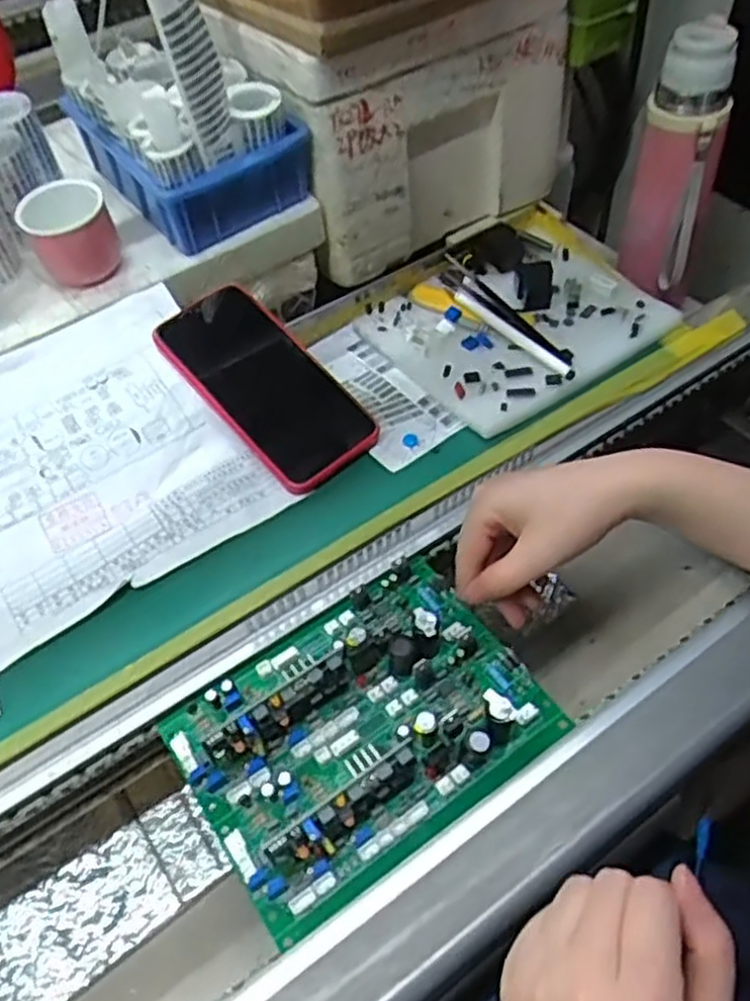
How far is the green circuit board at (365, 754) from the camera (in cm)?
39.2
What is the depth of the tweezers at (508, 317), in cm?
55.7
